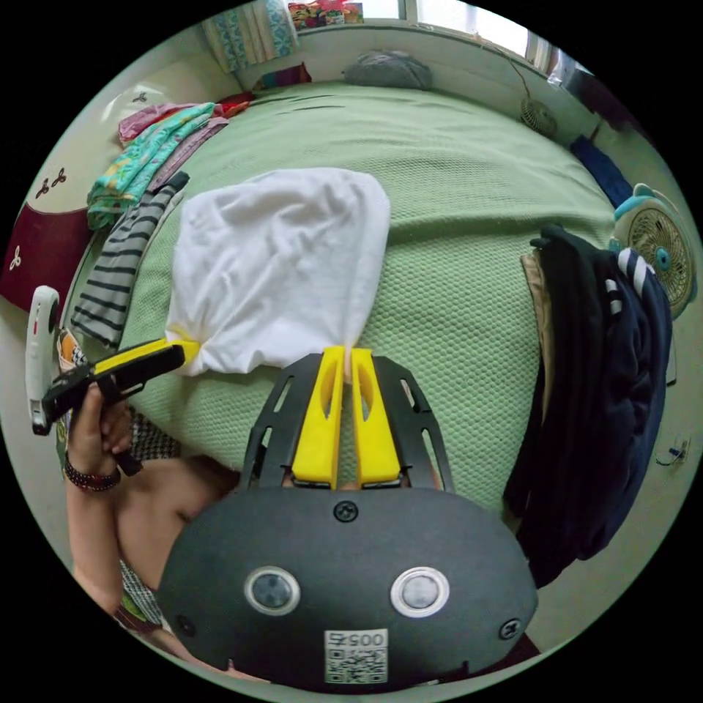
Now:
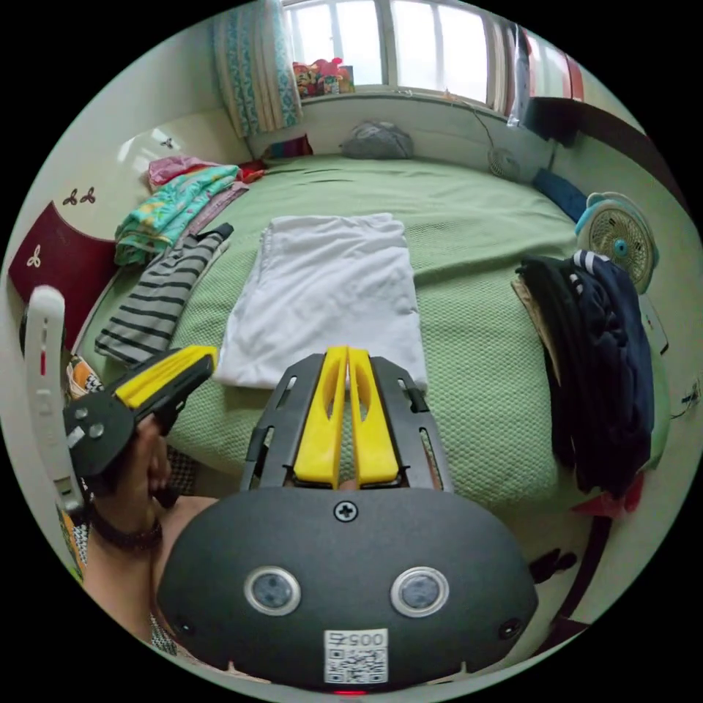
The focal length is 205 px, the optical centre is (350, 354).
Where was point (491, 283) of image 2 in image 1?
[493, 253]
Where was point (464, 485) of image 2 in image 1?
hidden
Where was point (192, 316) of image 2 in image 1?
[141, 285]
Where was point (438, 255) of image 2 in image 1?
[424, 202]
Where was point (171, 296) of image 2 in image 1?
[124, 265]
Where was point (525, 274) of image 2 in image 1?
[543, 252]
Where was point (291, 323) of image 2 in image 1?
[213, 300]
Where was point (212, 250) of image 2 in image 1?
[163, 206]
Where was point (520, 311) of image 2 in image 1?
[523, 302]
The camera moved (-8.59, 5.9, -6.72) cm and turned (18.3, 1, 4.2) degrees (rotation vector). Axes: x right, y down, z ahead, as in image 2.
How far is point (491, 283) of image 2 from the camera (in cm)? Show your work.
In image 1: (493, 253)
Lens distortion: too large to triangulate
Estimated depth ≈ 30.5 cm
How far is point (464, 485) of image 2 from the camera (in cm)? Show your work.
In image 1: hidden, so can't triangulate
Estimated depth ≈ 19.0 cm
